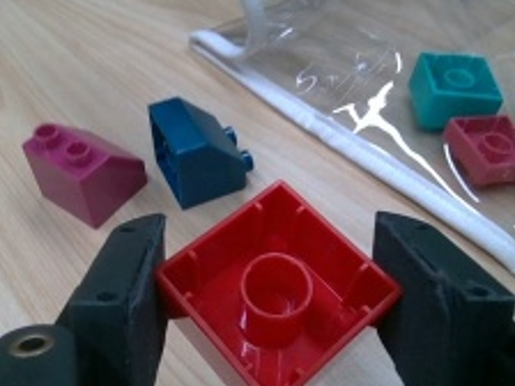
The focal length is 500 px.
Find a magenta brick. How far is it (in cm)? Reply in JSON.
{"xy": [88, 175], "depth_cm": 17.8}
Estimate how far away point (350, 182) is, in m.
0.213
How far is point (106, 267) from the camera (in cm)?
8.1
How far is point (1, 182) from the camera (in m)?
0.213
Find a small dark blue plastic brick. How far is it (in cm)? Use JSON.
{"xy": [203, 164], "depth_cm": 18.9}
